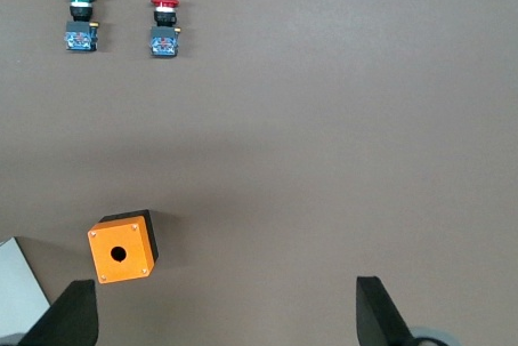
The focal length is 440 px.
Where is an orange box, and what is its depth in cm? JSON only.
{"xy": [122, 242], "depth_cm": 60.8}
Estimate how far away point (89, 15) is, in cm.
61.9
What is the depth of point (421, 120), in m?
0.653
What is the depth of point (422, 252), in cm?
67.8
